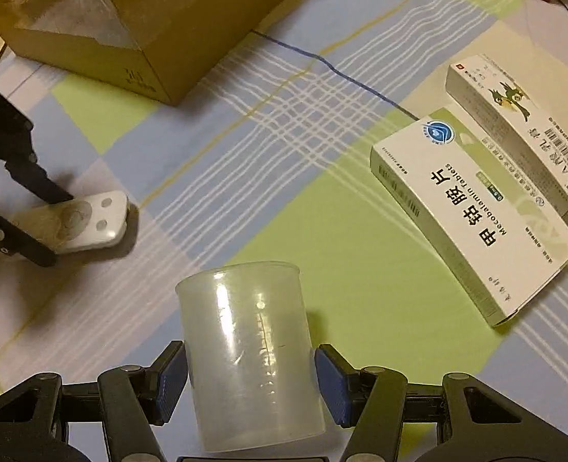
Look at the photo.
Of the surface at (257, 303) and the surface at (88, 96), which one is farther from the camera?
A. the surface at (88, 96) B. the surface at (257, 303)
A
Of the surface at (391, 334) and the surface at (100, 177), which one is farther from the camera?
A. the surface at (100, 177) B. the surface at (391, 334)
A
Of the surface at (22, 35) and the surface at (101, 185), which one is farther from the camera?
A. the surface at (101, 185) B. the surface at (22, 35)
B
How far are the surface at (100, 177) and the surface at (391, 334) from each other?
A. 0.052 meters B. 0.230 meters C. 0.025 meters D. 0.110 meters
B
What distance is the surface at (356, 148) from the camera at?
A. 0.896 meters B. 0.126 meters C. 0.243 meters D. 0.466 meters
C
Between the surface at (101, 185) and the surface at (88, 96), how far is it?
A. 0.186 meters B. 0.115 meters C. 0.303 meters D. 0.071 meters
B
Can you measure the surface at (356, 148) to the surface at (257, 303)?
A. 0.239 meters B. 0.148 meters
B
